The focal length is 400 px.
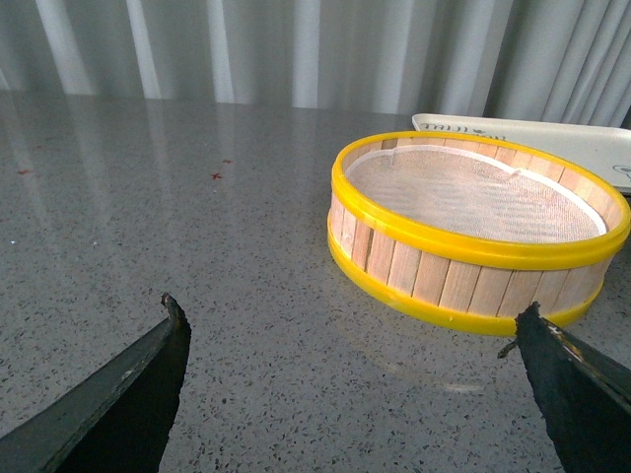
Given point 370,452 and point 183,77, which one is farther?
point 183,77

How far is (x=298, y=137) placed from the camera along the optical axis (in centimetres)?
59.9

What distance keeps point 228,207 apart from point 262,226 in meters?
0.05

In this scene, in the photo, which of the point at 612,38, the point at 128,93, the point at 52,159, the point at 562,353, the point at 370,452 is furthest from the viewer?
the point at 128,93

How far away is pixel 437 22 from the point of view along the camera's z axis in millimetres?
649

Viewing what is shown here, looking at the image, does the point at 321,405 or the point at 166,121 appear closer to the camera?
the point at 321,405

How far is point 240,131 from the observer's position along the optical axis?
61.0cm

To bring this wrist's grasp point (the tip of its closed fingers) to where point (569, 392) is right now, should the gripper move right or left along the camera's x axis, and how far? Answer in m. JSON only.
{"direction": "right", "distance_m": 0.044}

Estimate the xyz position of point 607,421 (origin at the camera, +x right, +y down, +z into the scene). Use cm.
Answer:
(5.5, 3.3, 7.3)

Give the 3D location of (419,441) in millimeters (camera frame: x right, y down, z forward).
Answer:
(50, 95, 186)

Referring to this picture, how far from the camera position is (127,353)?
79mm

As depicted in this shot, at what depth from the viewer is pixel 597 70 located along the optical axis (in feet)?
2.15

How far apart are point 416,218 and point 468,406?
15.7 centimetres

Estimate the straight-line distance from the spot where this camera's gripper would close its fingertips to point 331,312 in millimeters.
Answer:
161

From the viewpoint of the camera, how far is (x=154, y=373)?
3.15 inches

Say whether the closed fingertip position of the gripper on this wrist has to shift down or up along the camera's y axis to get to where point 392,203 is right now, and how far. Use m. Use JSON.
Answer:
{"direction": "up", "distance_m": 0.055}

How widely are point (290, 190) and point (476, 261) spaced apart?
0.791ft

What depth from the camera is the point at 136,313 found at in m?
0.25

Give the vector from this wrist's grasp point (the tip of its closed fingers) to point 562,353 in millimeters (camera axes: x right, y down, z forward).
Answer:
(44, 2, -19)

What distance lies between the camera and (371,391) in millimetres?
209

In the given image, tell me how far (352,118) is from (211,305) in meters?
0.54

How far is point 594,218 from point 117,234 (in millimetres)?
389

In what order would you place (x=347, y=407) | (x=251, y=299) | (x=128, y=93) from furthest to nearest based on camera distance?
1. (x=128, y=93)
2. (x=251, y=299)
3. (x=347, y=407)

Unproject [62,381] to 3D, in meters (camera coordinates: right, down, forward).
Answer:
(-0.133, 0.074, 0.206)

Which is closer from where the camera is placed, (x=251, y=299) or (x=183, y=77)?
(x=251, y=299)

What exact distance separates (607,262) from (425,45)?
1.768 ft

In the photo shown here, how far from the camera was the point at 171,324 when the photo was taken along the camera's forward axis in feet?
0.29
